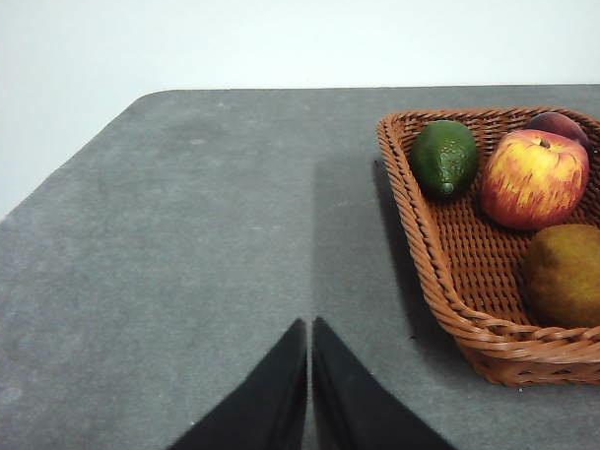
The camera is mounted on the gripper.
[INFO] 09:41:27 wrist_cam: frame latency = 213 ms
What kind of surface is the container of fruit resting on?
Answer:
A grey tabletop
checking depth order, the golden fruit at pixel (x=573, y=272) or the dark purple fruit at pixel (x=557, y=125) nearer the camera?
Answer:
The golden fruit
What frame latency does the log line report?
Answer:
The reported frame latency is 213 ms.
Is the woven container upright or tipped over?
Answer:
It is upright.
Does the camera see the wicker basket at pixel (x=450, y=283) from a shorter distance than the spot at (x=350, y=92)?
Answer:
Yes
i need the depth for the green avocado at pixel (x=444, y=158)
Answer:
Approximately 35 centimetres
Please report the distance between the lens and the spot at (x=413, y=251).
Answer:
Approximately 25 centimetres
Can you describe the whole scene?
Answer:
A brown woven basket holding several fruits sits at the right side of a grey tabletop, cut off by the edge of the view. Inside are a green avocado-like fruit, a red and yellow apple, a dark reddish round fruit and a brownish-green one. The rest of the table is empty, and dark gripper fingers reach in from the bottom.
